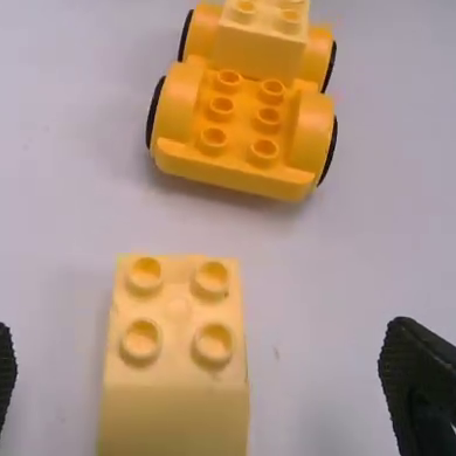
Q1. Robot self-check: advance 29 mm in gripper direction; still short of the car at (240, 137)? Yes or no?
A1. Yes.

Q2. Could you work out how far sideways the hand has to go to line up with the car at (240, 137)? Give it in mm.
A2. It's 14 mm to the right.

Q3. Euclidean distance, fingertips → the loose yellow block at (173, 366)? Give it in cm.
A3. 1.1 cm from the fingertips.

